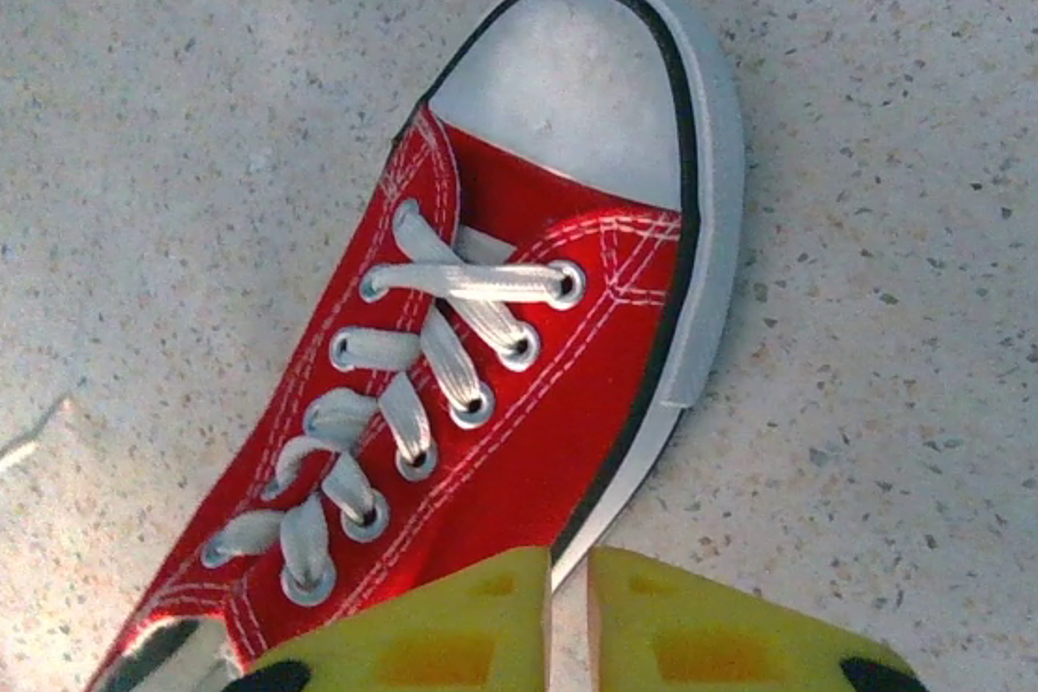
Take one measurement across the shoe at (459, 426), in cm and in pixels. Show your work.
Actual span ≈ 8.0 cm
Edges: (302, 339), (616, 514)
Apparent span = √((616 − 302)² + (514 − 339)²) = 359 px
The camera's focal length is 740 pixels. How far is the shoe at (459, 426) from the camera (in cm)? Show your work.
Distance = focal length × actual span ÷ apparent span = 740 × 8.0 ÷ 359 = 16.5 cm
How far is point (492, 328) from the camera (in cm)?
15.2
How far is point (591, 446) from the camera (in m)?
0.150
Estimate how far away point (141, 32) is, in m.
0.275
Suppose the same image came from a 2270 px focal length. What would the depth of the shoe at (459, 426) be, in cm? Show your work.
Distance = focal length × actual span ÷ apparent span = 2270 × 8.0 ÷ 359 = 50.6 cm
